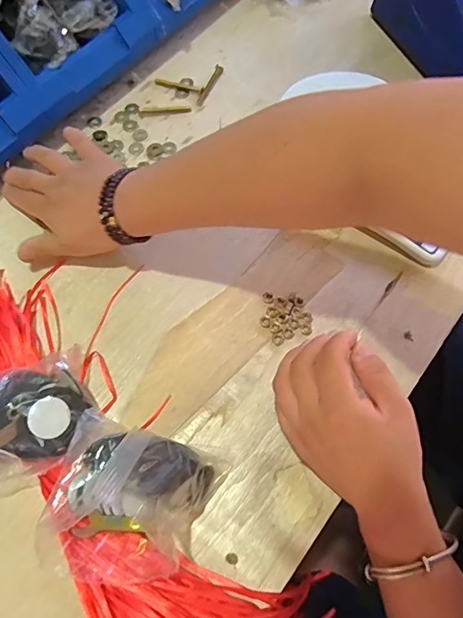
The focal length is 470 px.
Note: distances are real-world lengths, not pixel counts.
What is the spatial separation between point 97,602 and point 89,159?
35.8 centimetres

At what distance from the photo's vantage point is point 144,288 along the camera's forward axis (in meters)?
0.427

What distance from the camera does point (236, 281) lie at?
1.415 feet

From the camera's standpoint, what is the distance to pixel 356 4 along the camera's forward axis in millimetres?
590

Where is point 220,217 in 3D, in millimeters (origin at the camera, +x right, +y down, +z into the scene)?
(-8, -67, 345)

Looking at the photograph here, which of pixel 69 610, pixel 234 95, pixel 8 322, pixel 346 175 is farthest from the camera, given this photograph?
pixel 234 95

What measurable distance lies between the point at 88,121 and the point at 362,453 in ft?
1.436

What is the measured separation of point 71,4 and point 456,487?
66.7 centimetres

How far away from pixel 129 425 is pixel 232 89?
384mm

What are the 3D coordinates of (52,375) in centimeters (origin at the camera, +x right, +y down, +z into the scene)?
(-14.6, 5.4, 38.3)

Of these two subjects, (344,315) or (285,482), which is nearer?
(285,482)

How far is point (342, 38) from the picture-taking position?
57.2 cm

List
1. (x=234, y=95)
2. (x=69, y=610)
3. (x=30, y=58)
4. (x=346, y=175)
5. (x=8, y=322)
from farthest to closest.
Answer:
(x=234, y=95)
(x=30, y=58)
(x=8, y=322)
(x=69, y=610)
(x=346, y=175)

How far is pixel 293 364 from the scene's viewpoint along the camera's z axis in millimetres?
344

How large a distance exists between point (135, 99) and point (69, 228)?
20.3 cm

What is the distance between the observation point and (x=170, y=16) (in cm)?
51.8

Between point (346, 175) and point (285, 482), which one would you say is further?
point (285, 482)

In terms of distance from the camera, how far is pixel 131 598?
308 mm

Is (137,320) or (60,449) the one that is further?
(137,320)

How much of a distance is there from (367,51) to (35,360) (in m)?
0.517

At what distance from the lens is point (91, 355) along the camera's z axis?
0.401 metres

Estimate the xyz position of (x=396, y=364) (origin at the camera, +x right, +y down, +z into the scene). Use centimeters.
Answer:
(14.0, 4.7, 39.6)

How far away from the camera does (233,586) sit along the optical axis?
329 mm
